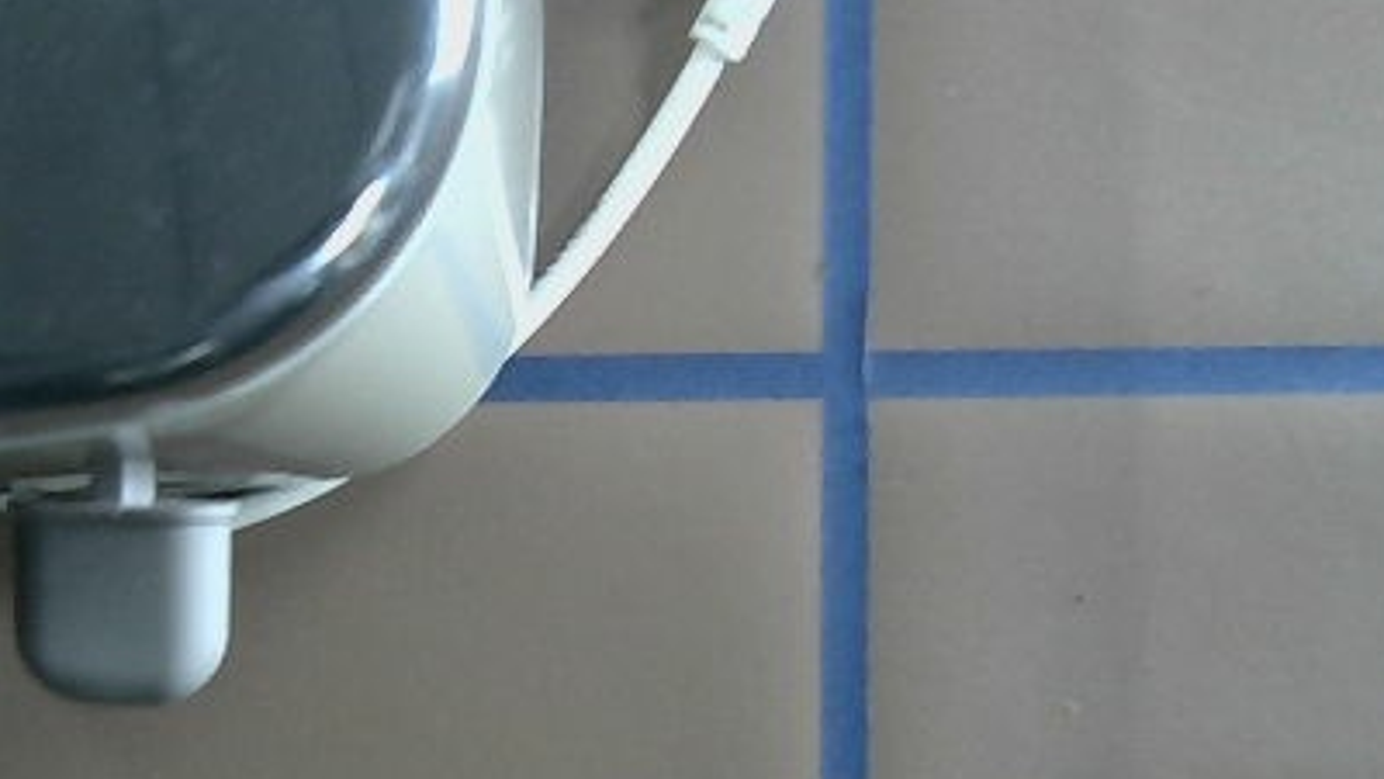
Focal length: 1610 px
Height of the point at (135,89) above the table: 182 mm
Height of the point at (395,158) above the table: 179 mm
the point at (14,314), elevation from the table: 181 mm
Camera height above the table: 339 mm
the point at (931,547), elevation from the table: 0 mm
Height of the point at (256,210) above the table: 181 mm
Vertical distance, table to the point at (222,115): 182 mm
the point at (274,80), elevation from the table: 181 mm
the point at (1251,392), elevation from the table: 0 mm
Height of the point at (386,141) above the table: 180 mm
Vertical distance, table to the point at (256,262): 180 mm
